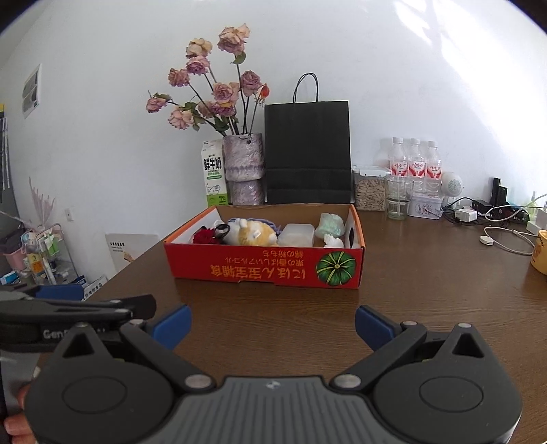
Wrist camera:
> Now find how far pixel <111, 372> is from pixel <289, 164>.
[A] 43.2in
[B] 29.2in
[C] 19.8in
B
> In terms of depth, which comes first from the camera: the translucent plastic tub @ <296, 235> or the seed jar @ <369, 188>?
[A] the translucent plastic tub
[B] the seed jar
A
> Say the depth of pixel <155, 237>.
[A] 44.3in
[B] 91.0in
[C] 21.5in
A
